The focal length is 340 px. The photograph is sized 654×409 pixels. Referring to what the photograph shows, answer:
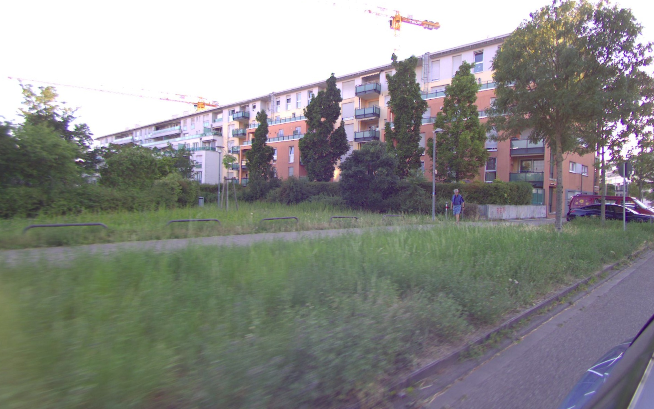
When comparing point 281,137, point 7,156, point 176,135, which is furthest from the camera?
point 176,135

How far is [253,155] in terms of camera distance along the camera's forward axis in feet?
141

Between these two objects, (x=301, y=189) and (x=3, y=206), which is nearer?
(x=3, y=206)

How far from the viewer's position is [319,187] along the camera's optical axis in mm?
31310

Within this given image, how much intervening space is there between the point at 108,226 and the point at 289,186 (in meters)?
20.5

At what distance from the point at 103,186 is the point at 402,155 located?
21723 millimetres

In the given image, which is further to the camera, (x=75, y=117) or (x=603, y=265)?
(x=75, y=117)

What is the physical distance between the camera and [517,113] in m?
12.3

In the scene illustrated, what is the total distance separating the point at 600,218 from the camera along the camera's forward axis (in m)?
17.8

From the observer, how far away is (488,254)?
6041mm

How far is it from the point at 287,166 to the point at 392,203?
27.0 m

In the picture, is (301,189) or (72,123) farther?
(72,123)

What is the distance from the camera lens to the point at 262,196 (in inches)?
1289

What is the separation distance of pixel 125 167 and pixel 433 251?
1574 cm

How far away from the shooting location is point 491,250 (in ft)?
19.6

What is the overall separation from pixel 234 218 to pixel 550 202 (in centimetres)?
2751

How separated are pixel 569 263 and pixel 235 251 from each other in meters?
6.05

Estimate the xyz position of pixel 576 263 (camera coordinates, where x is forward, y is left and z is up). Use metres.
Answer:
(6.60, -4.76, -1.09)

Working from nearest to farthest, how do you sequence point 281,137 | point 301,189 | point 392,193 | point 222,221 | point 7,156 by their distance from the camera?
point 222,221
point 7,156
point 392,193
point 301,189
point 281,137

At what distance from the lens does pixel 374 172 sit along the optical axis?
74.2ft

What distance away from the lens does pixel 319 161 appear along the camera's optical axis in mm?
35275

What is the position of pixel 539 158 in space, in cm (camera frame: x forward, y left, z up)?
(3140, -1940, 405)

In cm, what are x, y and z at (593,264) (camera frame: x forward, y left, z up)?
(678, -523, -113)
